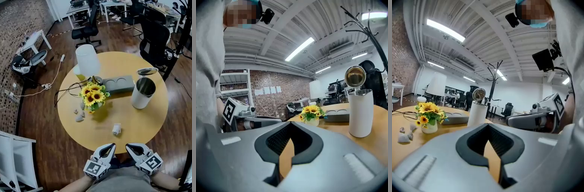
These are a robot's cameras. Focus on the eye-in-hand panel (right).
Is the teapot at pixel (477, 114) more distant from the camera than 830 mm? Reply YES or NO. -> NO.
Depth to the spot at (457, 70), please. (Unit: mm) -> 4269 mm.
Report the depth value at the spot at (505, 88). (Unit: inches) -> 151.8 in.
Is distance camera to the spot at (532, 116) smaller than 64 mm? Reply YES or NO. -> NO.
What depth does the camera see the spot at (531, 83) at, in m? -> 2.996 m.
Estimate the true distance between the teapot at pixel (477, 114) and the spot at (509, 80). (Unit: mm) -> 3975 mm.
